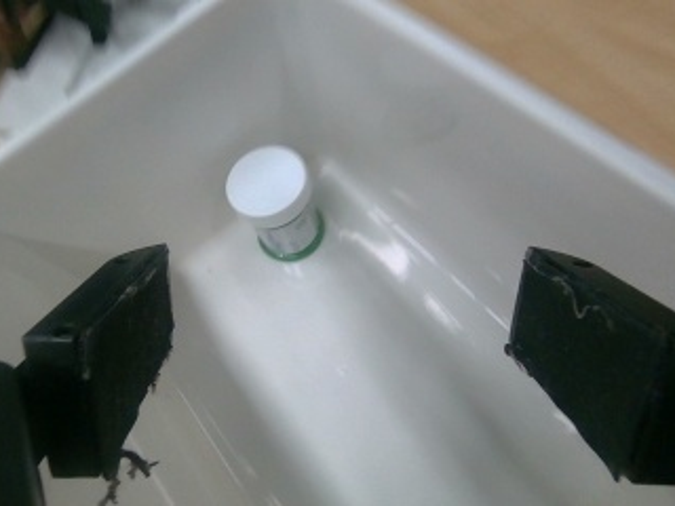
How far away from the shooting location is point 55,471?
0.213ft

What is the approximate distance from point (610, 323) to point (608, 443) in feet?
0.063

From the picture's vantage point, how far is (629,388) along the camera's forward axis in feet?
0.236

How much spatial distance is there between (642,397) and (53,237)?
0.223 meters

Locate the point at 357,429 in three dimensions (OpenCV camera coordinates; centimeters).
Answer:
(0.9, 8.6, 22.4)

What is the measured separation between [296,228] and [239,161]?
0.045 meters

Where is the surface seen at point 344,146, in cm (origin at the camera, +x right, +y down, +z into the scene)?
(0.3, -5.8, 25.0)

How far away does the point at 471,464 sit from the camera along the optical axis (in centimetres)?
21.3

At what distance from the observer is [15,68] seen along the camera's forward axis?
31.7cm

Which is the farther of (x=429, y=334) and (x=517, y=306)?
(x=429, y=334)

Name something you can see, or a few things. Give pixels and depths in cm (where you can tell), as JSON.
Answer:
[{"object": "jar", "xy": [273, 199], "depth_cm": 21.5}, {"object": "bin wall", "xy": [534, 135]}]

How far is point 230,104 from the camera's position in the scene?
215 mm

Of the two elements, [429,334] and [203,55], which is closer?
[203,55]

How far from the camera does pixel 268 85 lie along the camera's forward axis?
22.1 centimetres

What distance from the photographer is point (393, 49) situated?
6.80 inches

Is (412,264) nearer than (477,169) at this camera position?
No

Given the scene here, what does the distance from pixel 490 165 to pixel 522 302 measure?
0.307 feet

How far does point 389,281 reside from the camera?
0.827 feet
